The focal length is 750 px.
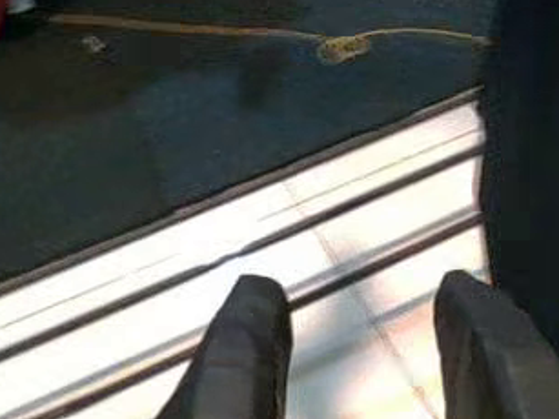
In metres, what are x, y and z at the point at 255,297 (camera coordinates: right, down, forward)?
(-0.003, 0.011, 0.094)

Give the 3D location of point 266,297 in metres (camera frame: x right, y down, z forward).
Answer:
(-0.001, 0.011, 0.096)

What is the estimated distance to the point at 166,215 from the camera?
1069 millimetres

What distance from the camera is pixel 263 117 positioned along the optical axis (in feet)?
3.92

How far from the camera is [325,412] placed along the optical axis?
32.80 inches

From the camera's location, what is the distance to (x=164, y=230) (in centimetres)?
105.0

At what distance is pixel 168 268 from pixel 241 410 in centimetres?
94.5

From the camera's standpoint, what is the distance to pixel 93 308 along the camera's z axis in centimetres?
97.0

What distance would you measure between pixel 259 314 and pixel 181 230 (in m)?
0.97

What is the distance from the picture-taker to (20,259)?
1.04m

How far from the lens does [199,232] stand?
1.04m

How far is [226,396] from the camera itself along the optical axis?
0.07m

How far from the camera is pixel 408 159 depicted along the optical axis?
1085 millimetres

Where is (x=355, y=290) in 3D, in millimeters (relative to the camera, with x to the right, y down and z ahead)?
(98, 103, 936)

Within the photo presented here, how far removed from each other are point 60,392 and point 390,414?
388 mm

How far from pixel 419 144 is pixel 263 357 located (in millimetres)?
1052
